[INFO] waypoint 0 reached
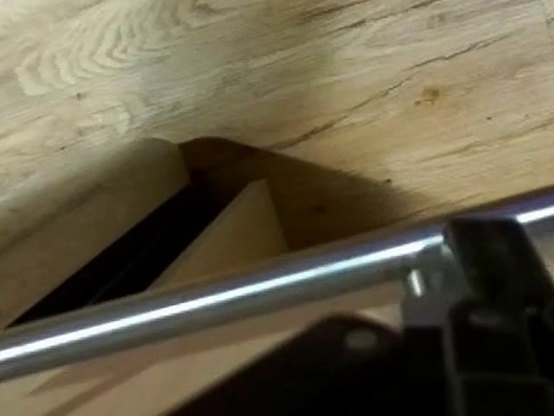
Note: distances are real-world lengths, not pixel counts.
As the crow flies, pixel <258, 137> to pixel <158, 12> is 176 millimeters.
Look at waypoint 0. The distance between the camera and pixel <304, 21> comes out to 944 millimeters.
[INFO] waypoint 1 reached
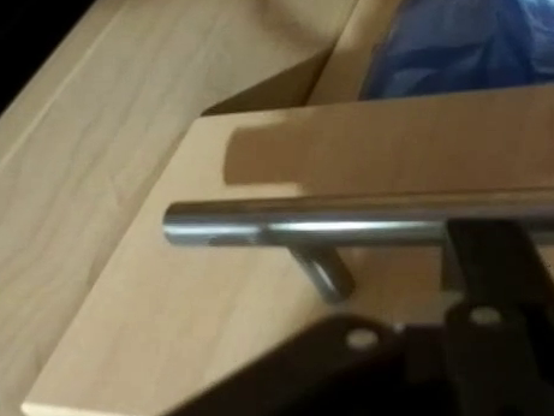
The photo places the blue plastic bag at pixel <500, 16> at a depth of 257 millimeters.
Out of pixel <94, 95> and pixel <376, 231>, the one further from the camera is pixel <94, 95>.
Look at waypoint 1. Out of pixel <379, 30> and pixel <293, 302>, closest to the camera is pixel <293, 302>.
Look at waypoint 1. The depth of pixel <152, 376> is 231 millimeters.
